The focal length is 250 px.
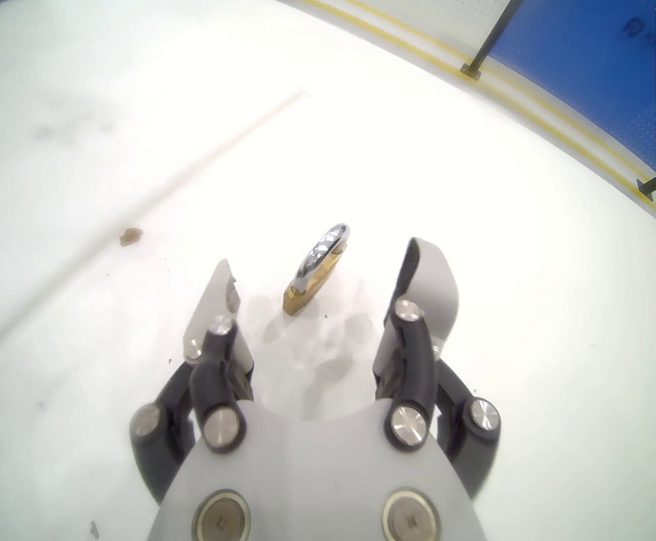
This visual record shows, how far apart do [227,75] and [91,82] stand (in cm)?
12.4

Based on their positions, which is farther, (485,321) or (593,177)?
(593,177)

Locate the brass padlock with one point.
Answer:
(314, 277)

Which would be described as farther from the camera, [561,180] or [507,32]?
[507,32]

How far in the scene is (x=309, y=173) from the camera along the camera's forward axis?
210 millimetres

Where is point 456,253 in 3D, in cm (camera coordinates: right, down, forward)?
(11.0, -0.3, 20.4)

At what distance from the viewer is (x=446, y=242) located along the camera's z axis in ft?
0.676

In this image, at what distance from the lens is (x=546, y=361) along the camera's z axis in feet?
0.589

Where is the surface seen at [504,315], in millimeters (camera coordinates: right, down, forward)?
(141, 46, 189)

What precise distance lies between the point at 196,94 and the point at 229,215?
0.450 feet

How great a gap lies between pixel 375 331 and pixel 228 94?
9.80 inches

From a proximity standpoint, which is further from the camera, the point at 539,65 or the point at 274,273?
the point at 539,65

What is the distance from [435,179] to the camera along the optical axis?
23.0 cm

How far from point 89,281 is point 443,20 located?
85.58 inches

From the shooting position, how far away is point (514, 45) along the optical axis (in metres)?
1.346

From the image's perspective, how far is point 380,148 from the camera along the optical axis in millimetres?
234

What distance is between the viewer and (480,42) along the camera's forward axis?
143.4cm

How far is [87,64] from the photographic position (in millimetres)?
217
